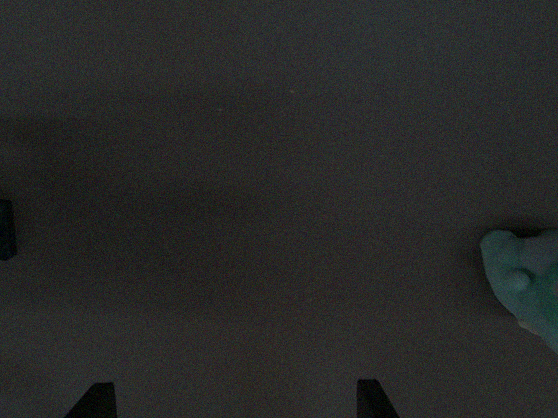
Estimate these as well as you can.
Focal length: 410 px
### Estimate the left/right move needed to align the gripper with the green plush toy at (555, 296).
right 279 mm

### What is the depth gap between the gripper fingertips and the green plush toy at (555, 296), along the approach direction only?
203 mm

